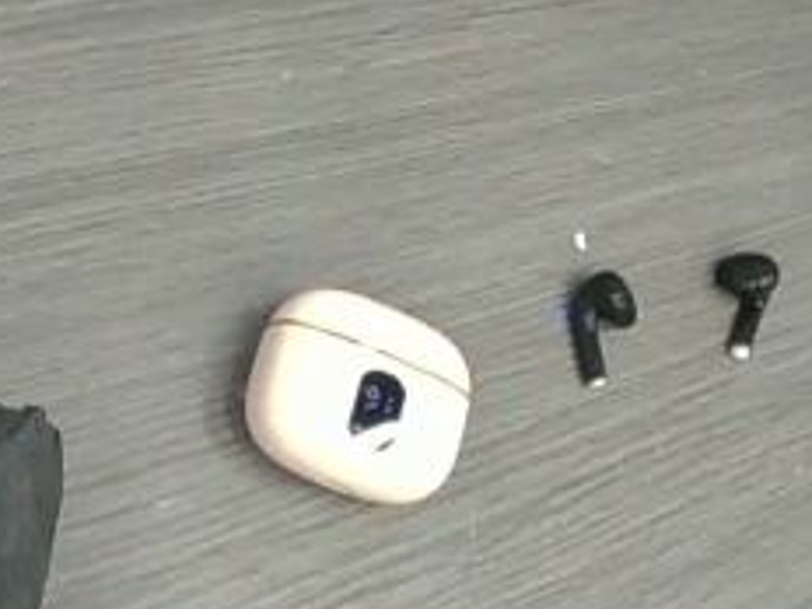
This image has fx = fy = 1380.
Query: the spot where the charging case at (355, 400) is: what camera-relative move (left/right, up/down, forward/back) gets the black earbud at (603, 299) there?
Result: Left 61 mm; down 21 mm; back 64 mm.
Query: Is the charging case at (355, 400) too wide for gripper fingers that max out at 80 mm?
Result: No.
